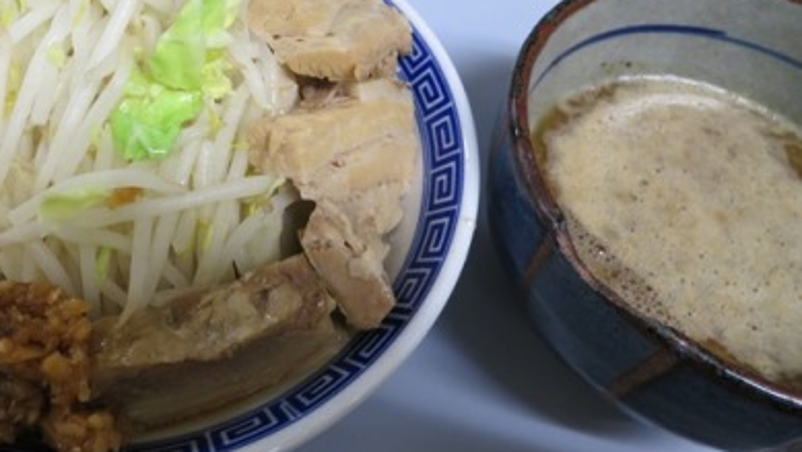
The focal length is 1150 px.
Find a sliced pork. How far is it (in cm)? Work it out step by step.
Pixel: (215, 345)
Endpoints: (93, 389), (332, 302)
Size in pixels = √((332 − 93)² + (389 − 302)²) = 254 px
Real size ≈ 6.0 cm
Distance = focal length × real size ÷ size in pixels = 1150 × 6.0 ÷ 254 = 27.2 cm
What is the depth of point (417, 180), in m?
0.310
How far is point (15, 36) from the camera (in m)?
0.325
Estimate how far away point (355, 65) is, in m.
0.314
